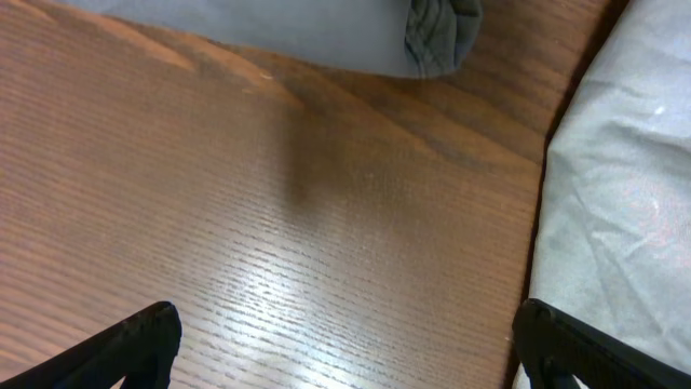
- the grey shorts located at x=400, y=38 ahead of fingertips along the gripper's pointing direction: 8.3cm
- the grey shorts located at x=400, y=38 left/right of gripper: right
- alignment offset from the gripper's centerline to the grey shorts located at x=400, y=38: right 2.1cm, up 6.7cm
